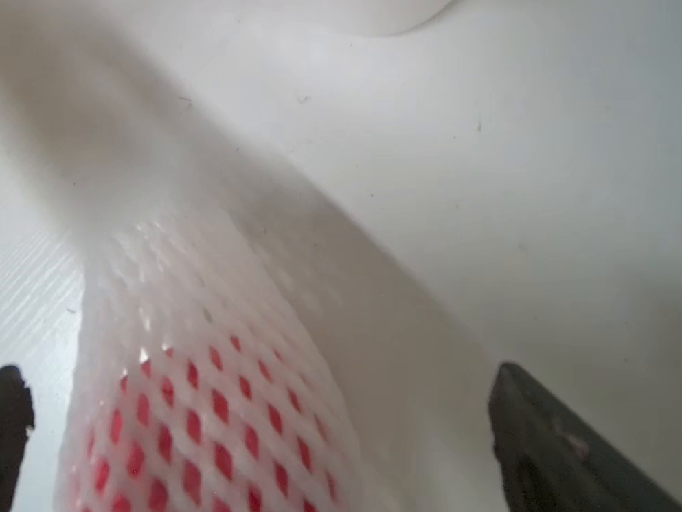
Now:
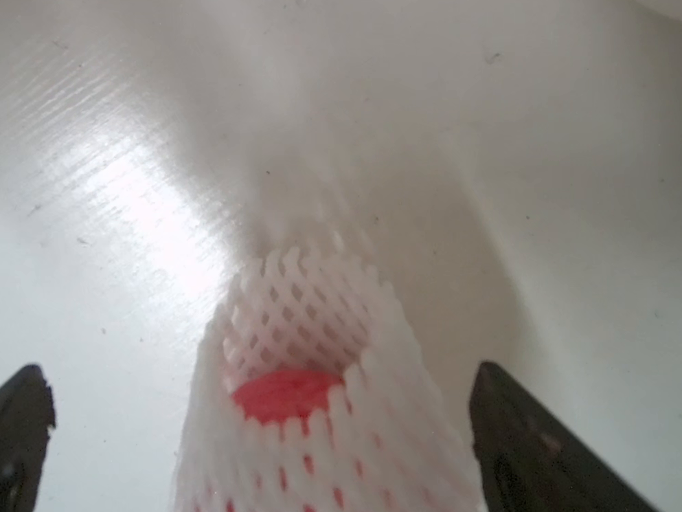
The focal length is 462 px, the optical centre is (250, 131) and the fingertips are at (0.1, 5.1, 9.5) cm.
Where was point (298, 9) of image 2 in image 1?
[182, 109]
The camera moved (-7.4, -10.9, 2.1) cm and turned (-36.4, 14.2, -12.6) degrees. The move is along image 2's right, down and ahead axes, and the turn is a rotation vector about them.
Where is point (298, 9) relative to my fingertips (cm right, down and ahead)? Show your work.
Same point in image 1: (182, 109)
Lens distortion: small
Without the rotation = (182, 109) rotated by (36.4, -14.2, 12.6) degrees = (63, -303)
Disparity in y = -303 - 9 = -312 px
Pixels from centre = -303 - 131 = -434 px
Depth = (focal length × move down - pixels from centre × move ahead) / disparity = (462 × (-10.9) - (-434) × 2.1) / (-312) = (-5035.8 - (-911.4)) / (-312) = -4124.4 / (-312) = 13.2 cm
Right of the camera ≈ 1.4 cm
Down from the camera ≈ -3.2 cm
Offset = (right, down, depth) - fingertips = (1.4, -3.2, 13.2) - (0.1, 5.1, 9.5) = (1.3, -8.3, 3.7) cm
Between the fingers? no
